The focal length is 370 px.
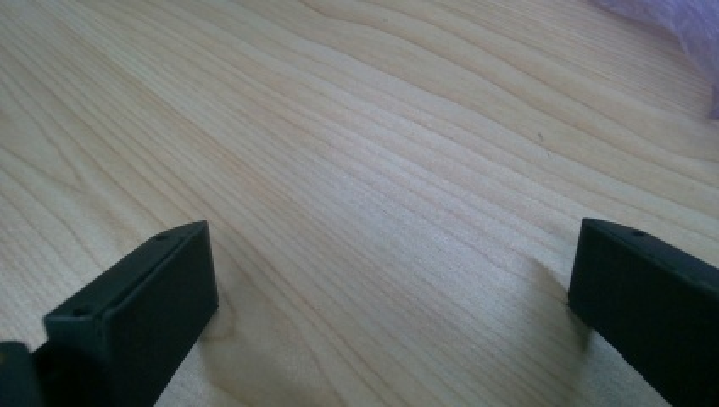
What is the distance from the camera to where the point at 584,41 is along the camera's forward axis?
14.2cm

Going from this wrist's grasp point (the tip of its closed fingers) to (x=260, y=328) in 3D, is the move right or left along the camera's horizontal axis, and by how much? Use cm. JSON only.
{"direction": "left", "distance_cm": 3.4}

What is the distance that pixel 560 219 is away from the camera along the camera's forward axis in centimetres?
10.7

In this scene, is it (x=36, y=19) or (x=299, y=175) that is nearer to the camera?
(x=299, y=175)

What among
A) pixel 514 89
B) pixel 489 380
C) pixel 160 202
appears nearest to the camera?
pixel 489 380

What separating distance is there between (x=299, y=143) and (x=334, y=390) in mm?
73

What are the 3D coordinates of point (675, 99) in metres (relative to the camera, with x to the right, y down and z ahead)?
(0.111, -0.037, 0.128)

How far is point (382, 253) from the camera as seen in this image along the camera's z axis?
0.335 ft

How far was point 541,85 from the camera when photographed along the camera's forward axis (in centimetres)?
13.1

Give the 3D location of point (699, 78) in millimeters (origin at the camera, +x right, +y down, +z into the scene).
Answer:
(123, -45, 133)

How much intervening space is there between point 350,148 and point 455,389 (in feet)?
0.24

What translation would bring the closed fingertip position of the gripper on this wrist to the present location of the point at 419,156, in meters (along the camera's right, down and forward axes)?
(0.010, -0.021, 0.005)

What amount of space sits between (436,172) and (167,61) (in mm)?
107

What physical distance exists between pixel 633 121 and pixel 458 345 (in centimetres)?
9.8

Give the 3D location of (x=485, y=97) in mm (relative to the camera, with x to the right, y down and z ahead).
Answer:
(44, -37, 129)

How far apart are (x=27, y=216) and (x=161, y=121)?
4.7 cm

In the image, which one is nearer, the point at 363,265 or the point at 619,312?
the point at 619,312

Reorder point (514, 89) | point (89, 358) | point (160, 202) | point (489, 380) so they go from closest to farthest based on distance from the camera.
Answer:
point (89, 358) < point (489, 380) < point (160, 202) < point (514, 89)

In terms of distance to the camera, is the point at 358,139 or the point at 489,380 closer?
the point at 489,380

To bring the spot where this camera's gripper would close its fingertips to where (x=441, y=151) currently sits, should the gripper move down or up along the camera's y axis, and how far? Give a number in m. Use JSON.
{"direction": "up", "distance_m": 0.023}

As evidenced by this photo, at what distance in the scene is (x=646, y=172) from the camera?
114 mm

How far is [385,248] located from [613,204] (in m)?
0.07

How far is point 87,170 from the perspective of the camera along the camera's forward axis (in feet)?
0.38

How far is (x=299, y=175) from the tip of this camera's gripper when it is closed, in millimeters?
31

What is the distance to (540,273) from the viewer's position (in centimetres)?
9.9

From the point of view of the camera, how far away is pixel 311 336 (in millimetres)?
92

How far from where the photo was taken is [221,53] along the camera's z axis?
13.9 centimetres
